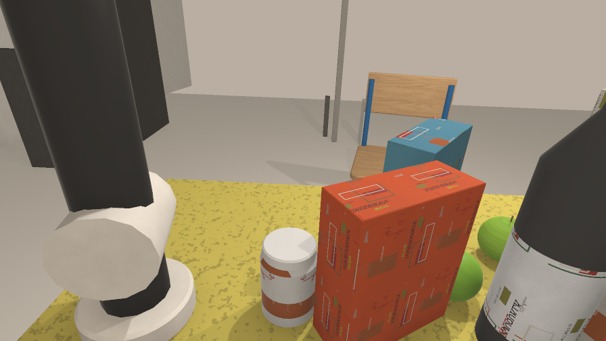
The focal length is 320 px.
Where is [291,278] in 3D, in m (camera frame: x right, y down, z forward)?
(-0.013, 0.120, 0.353)

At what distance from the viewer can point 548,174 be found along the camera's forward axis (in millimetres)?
285

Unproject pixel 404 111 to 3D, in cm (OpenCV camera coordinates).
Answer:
(52.1, -30.5, 164.0)

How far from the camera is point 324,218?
320 millimetres

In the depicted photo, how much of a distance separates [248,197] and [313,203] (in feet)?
0.452

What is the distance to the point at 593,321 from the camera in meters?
0.350

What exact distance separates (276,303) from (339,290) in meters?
0.094

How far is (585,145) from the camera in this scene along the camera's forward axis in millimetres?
265

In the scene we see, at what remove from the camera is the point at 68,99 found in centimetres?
25.5

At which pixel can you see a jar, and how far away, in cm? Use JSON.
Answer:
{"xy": [288, 276], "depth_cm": 35.3}

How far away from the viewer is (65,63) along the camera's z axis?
244mm

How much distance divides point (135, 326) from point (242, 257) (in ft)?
0.598

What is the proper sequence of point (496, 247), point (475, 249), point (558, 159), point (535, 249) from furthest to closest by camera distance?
point (475, 249), point (496, 247), point (535, 249), point (558, 159)

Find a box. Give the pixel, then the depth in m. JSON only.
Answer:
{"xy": [391, 250], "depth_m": 0.299}

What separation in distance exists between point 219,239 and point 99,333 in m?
0.223

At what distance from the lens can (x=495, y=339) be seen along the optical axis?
35.8cm

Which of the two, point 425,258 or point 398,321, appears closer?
point 425,258

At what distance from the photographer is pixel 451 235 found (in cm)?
34.2

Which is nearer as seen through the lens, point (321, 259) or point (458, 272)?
point (321, 259)
